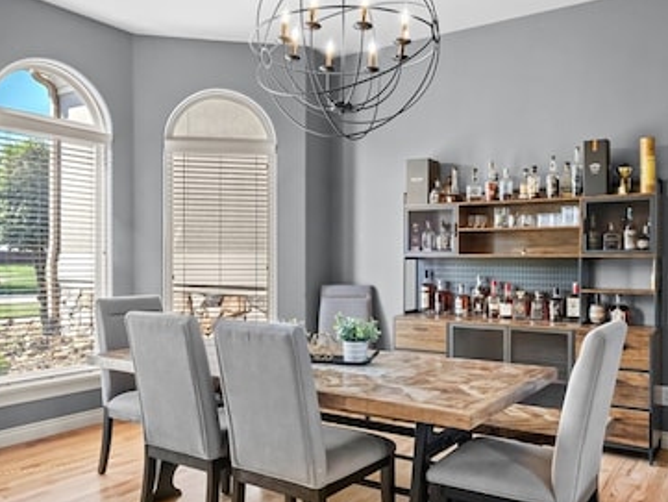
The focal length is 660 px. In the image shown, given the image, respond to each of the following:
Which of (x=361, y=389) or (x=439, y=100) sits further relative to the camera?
(x=439, y=100)

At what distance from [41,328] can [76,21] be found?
7.21ft

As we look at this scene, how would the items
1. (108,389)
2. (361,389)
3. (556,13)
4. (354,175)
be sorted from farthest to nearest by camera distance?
(354,175), (556,13), (108,389), (361,389)

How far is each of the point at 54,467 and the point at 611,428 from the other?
3307 mm

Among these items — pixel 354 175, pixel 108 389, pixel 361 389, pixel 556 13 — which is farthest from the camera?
pixel 354 175

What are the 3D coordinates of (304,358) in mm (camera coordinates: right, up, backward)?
(-101, -377, -2321)

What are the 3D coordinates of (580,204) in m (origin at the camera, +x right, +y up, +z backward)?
(1.58, 0.30, -4.19)

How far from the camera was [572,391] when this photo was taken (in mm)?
2172

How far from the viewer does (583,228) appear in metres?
4.10

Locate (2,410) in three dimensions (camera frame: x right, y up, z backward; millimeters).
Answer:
(-2144, -1036, -4398)

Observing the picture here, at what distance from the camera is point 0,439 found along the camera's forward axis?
4.35m

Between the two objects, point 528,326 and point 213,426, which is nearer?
point 213,426

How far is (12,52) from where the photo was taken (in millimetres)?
4496

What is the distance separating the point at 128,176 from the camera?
5204 mm

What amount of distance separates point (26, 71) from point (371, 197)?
2.68 meters

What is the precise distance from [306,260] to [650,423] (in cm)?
281

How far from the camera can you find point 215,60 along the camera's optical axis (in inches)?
211

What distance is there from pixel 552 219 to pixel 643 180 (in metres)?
0.66

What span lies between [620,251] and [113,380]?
3115 millimetres

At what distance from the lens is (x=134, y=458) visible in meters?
4.08

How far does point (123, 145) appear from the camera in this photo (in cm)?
518

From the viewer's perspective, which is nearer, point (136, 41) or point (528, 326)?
point (528, 326)

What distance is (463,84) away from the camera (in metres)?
4.99
